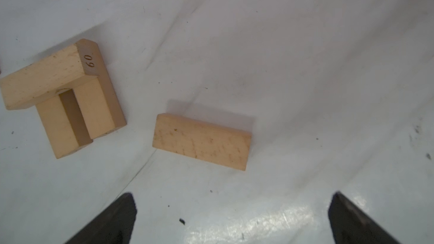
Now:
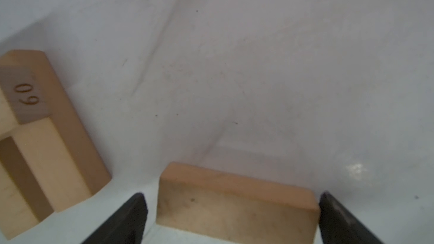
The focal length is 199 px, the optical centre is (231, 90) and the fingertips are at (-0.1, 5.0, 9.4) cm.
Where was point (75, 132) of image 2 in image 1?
[109, 89]
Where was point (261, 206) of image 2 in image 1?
[216, 133]
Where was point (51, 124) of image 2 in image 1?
[98, 81]
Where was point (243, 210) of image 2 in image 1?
[205, 136]
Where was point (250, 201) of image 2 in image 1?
[209, 130]
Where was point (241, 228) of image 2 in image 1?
[203, 149]
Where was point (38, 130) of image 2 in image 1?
[89, 85]
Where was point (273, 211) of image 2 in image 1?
[223, 137]
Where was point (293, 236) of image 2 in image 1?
[234, 154]
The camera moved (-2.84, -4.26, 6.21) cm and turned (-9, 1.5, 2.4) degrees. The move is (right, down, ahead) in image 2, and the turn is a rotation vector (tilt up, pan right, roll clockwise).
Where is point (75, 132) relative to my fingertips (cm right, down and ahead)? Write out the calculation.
Same point in image 1: (109, 89)
Lens distortion: small
Without the rotation = (109, 89) rotated by (9, -1.5, -2.4) degrees = (100, 63)
Parallax in y = 63 − 132 = -69 px
Pixels from centre = 63 − 90 = -27 px
Depth = (focal length × move down − pixels from centre × move ahead) / parallax = (199 × (-4.26) − (-27) × 6.21) / (-69) = (-847.74 − (-167.67)) / (-69) = -680.07 / (-69) = 9.9 cm
Right of the camera ≈ -7.7 cm
Down from the camera ≈ 1.9 cm
Offset = (right, down, depth) − fingertips = (-7.7, 1.9, 9.9) − (-0.1, 5.0, 9.4) = (-7.6, -3.1, 0.5) cm
Between the fingers? no
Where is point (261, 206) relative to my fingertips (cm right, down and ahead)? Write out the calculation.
Same point in image 1: (216, 133)
Lens distortion: small
Without the rotation = (216, 133) rotated by (9, -1.5, -2.4) degrees = (212, 102)
Parallax in y = 102 − 206 = -104 px
Pixels from centre = 102 − 90 = 12 px
Depth = (focal length × move down − pixels from centre × move ahead) / parallax = (199 × (-4.26) − 12 × 6.21) / (-104) = (-847.74 − 74.52) / (-104) = -922.26 / (-104) = 8.9 cm
Right of the camera ≈ 1.4 cm
Down from the camera ≈ 4.9 cm
Offset = (right, down, depth) − fingertips = (1.4, 4.9, 8.9) − (-0.1, 5.0, 9.4) = (1.5, -0.1, -0.5) cm
Between the fingers? yes
